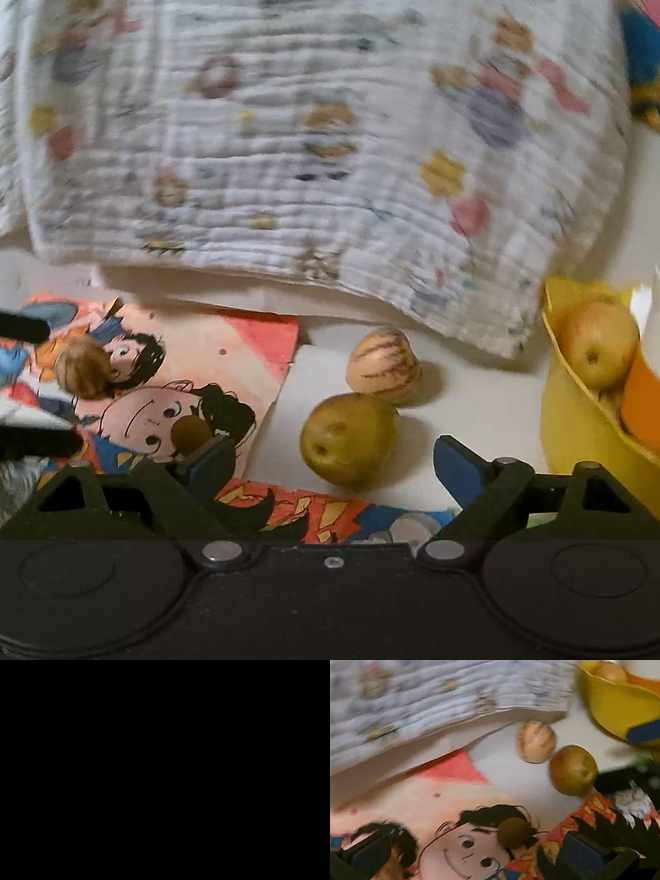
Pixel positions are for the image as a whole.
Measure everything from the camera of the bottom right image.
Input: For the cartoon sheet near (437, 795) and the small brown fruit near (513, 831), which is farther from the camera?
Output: the cartoon sheet
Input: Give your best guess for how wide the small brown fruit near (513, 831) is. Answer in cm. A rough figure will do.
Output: 3 cm
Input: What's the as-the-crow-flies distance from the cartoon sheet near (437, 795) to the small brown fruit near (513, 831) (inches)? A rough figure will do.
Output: 4 in
